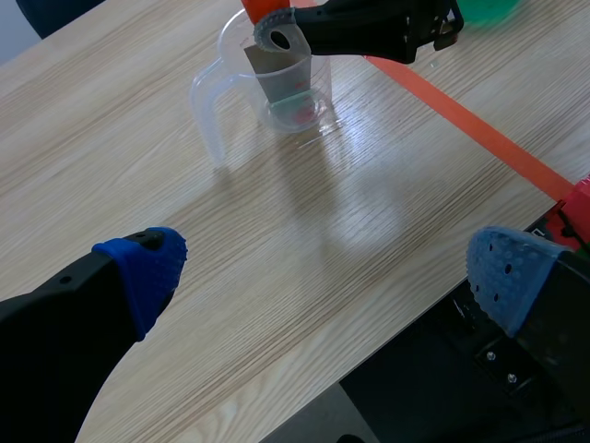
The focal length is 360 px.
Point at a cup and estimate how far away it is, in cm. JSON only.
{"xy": [286, 87], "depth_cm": 28.1}
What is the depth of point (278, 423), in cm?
24.7
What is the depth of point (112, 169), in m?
0.375
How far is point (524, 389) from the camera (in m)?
0.402
